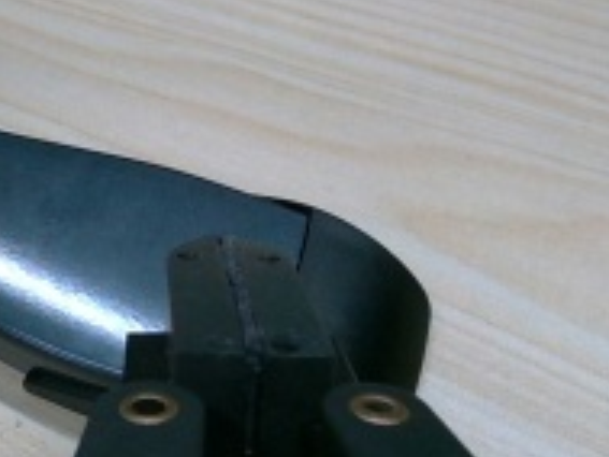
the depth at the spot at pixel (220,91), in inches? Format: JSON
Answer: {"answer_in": 6.9}
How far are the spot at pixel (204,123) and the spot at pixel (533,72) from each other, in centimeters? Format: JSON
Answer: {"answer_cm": 8.3}
